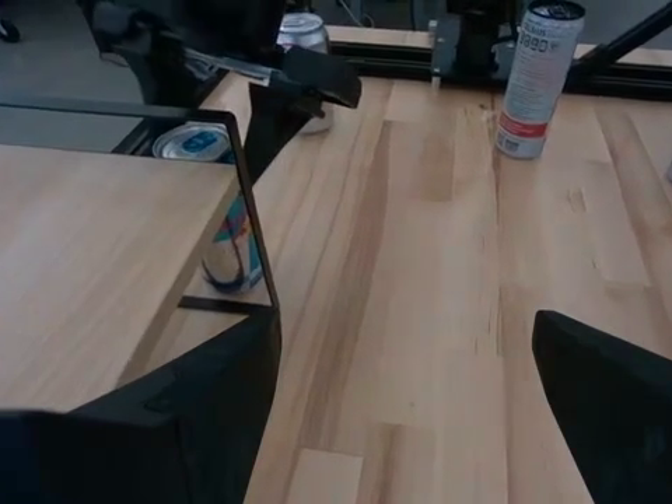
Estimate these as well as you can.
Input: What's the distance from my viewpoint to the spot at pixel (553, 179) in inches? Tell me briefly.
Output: I'd say 19.0 inches.
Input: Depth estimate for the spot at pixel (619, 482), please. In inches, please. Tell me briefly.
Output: Looks like 2.8 inches.
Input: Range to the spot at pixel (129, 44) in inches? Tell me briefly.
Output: I'd estimate 11.8 inches.
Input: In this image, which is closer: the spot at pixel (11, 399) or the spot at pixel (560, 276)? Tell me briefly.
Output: I'd say the spot at pixel (11, 399).
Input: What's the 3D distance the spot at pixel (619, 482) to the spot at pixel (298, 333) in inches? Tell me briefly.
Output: Straight line: 11.9 inches.
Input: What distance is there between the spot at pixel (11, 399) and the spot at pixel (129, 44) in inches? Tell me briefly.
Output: Around 8.8 inches.
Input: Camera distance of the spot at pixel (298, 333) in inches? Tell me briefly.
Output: 14.3 inches, roughly.
